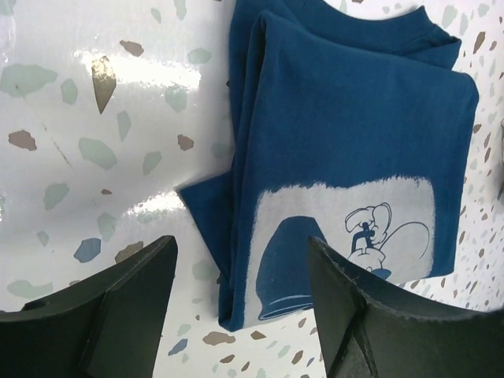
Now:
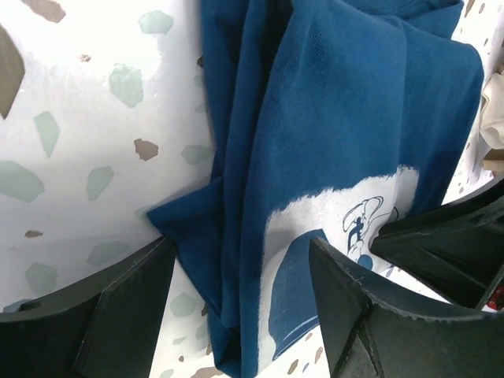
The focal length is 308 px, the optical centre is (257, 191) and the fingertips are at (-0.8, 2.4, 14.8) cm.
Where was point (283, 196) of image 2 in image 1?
[274, 180]
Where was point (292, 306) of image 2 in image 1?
[281, 277]
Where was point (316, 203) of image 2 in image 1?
[308, 194]
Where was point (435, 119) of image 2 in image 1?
[436, 133]
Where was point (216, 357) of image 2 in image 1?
[220, 316]
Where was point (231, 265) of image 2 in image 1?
[235, 236]
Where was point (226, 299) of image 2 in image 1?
[232, 266]
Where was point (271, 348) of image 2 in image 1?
[257, 307]
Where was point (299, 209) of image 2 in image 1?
[291, 195]
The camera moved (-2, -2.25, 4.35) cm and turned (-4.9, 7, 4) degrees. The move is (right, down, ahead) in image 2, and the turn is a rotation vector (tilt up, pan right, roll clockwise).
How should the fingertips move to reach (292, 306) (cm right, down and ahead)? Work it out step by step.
In image 1: (281, 277)
Lens distortion: small
Corrected for the turn = (281, 277) rotated by (4.9, -7, -4) degrees = (248, 248)
Disparity in y = 248 − 306 = -58 px
Pixels from centre = 248 − 191 = 57 px
Depth = (focal length × move down − pixels from centre × move ahead) / disparity = (308 × (-2.25) − 57 × 4.35) / (-58) = (-693 − 247.95) / (-58) = -940.95 / (-58) = 16.2 cm
Right of the camera = (x − centre x) × depth / focal length = (292 − 257) × 16.2 / 308 = 1.8 cm
Down from the camera = (y − centre y) × depth / focal length = (306 − 191) × 16.2 / 308 = 6.0 cm
Offset = (right, down, depth) − fingertips = (1.8, 6.0, 16.2) − (-0.8, 2.4, 14.8) = (2.6, 3.6, 1.4) cm
Between the fingers? no
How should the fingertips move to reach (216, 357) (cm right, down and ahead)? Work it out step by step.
In image 1: (220, 316)
Lens distortion: small
Corrected for the turn = (220, 316) rotated by (4.9, -7, -4) degrees = (191, 292)
Disparity in y = 292 − 357 = -65 px
Pixels from centre = 292 − 191 = 101 px
Depth = (focal length × move down − pixels from centre × move ahead) / disparity = (308 × (-2.25) − 101 × 4.35) / (-65) = (-693 − 439.35) / (-65) = -1132.35 / (-65) = 17.4 cm
Right of the camera = (x − centre x) × depth / focal length = (216 − 257) × 17.4 / 308 = -2.3 cm
Down from the camera = (y − centre y) × depth / focal length = (357 − 191) × 17.4 / 308 = 9.4 cm
Offset = (right, down, depth) − fingertips = (-2.3, 9.4, 17.4) − (-0.8, 2.4, 14.8) = (-1.5, 7.0, 2.6) cm
Between the fingers? no
